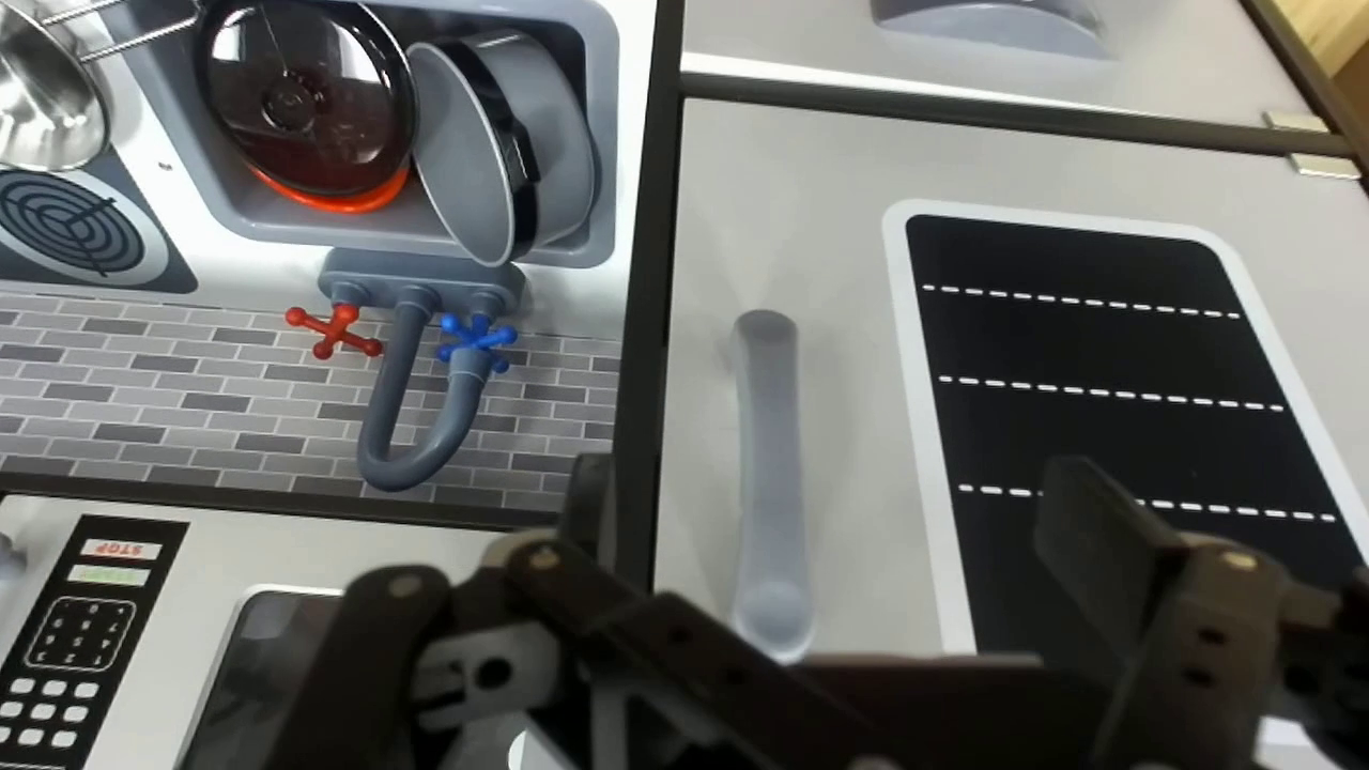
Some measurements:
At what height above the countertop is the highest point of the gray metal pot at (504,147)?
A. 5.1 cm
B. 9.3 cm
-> A
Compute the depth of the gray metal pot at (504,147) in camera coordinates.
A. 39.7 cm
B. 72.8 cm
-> A
